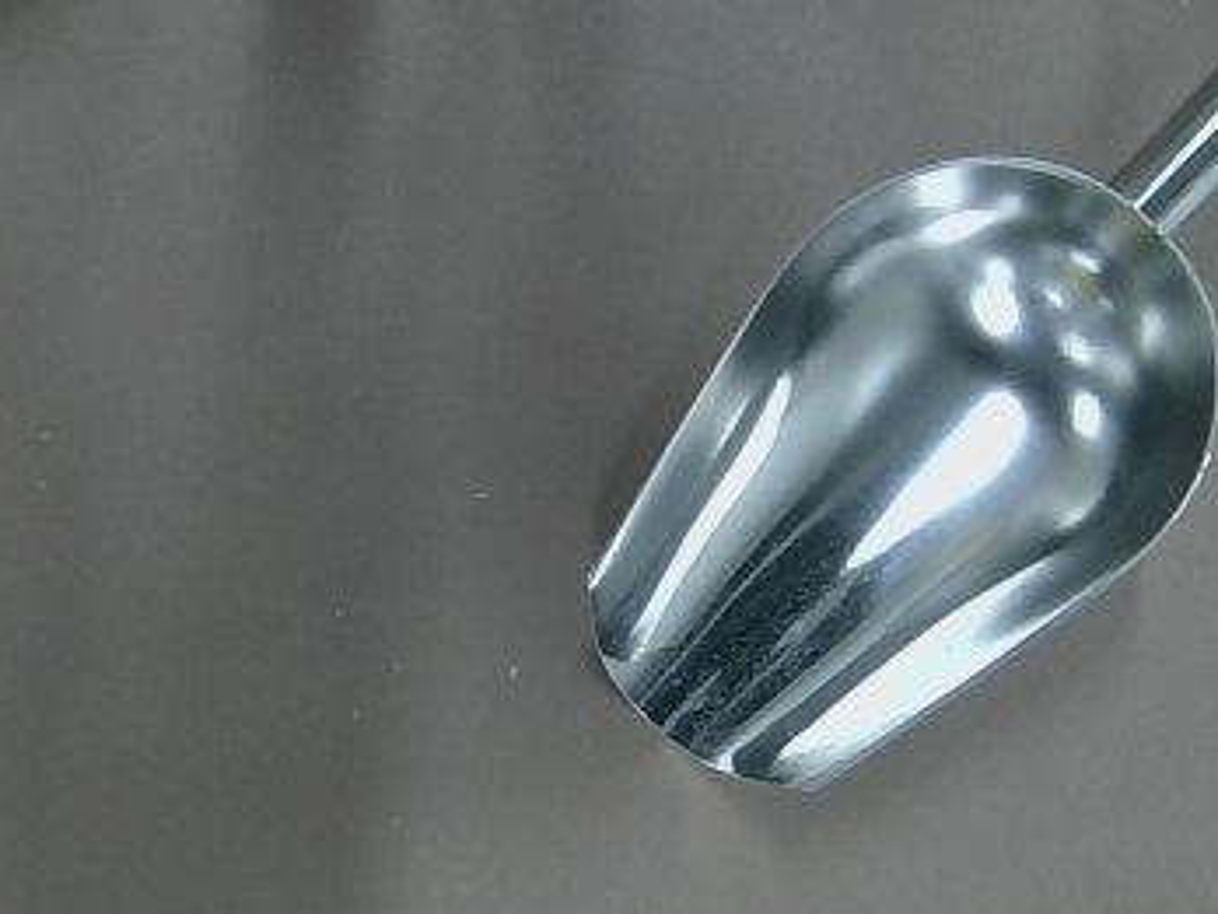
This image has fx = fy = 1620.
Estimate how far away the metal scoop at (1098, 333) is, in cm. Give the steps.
Physical span ≈ 8.1 cm
Opposite edges: (934, 169), (1209, 444)
Apparent span = √((1209 - 934)² + (444 - 169)²) = 389 px
Distance from the camera = focal length × physical span / apparent span = 1620 × 8.1 / 389 = 33.7 cm
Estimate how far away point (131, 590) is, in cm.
38.6
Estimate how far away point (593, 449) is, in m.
0.384
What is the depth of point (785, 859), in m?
0.376
